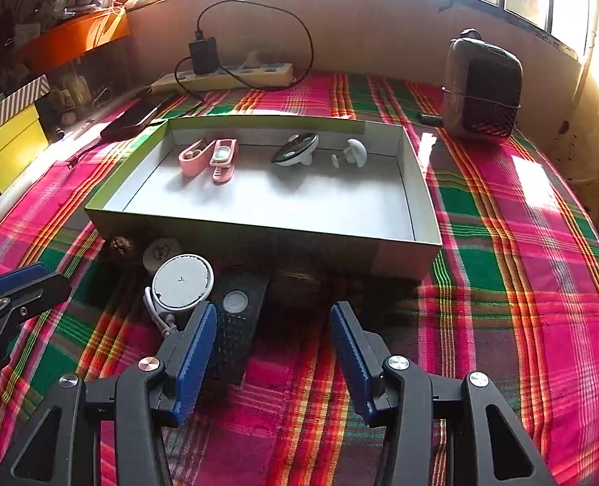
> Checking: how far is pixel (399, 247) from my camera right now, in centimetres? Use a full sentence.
The range from the camera to pixel (399, 247) is 14.8 centimeters.
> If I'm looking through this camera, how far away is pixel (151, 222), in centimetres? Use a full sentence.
The depth of pixel (151, 222) is 16.3 centimeters.
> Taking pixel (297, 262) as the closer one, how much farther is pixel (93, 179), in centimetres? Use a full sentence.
Pixel (93, 179) is more remote from the camera than pixel (297, 262) by 8.1 centimeters.
